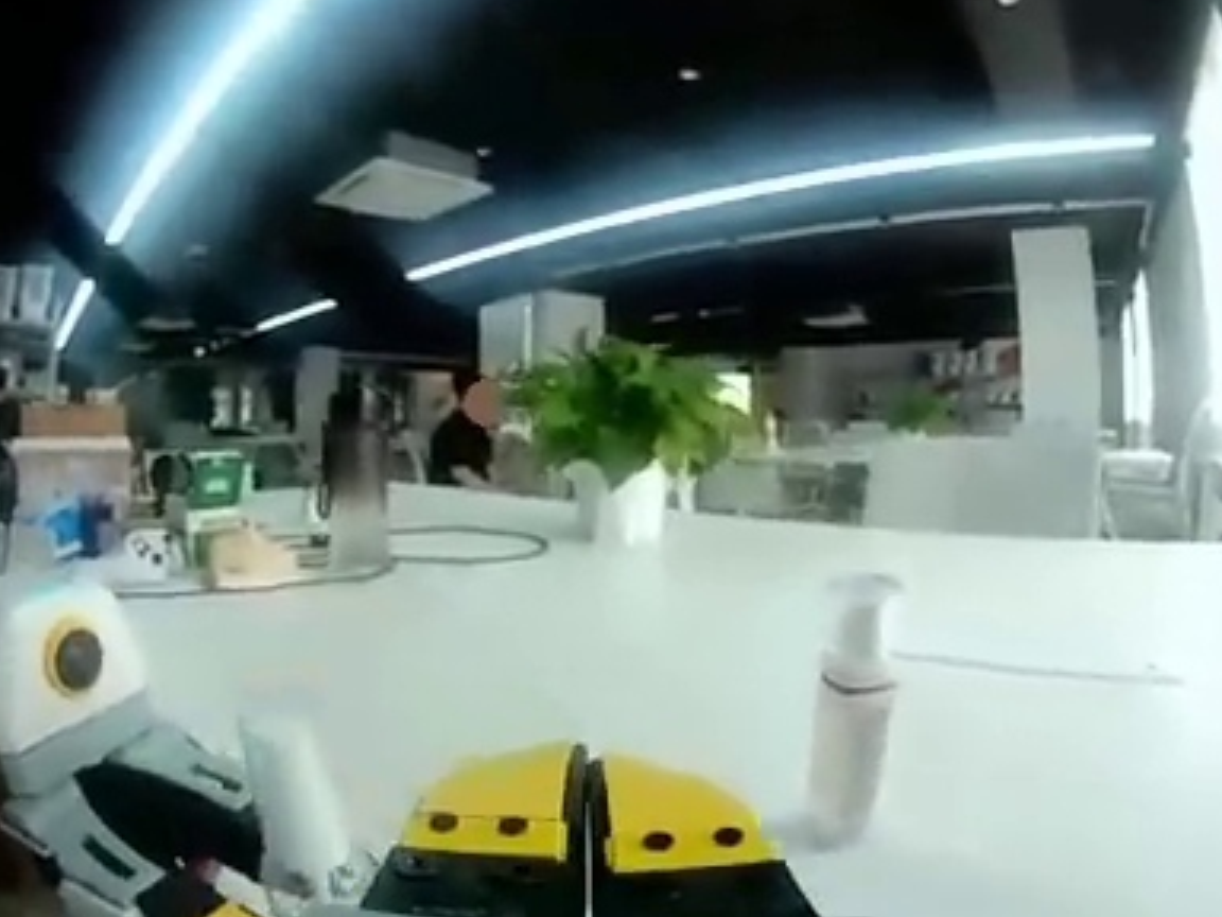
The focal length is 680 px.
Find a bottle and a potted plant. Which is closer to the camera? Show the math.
Bottle: pixel (854, 695), depth ≈ 24.9 cm
Potted plant: pixel (628, 415), depth ≈ 96.4 cm
Comparison: 24.9 < 96.4
Closer: bottle
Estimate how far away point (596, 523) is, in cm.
104.3
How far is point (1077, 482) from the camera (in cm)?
96.5
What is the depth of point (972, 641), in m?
0.508
